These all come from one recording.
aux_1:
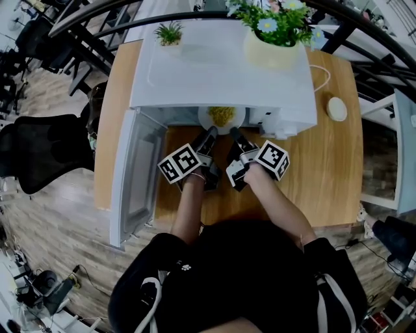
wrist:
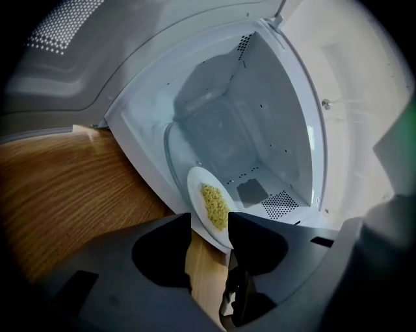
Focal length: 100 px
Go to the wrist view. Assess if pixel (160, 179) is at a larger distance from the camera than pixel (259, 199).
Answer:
nope
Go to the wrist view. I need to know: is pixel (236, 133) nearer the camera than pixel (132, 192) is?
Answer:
nope
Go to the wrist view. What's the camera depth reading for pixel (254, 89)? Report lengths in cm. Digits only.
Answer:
14.6
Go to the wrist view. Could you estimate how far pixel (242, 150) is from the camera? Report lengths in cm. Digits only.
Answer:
33.6
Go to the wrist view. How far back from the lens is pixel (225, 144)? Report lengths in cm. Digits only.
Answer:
32.9
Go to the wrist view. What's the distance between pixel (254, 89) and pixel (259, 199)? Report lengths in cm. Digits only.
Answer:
24.1
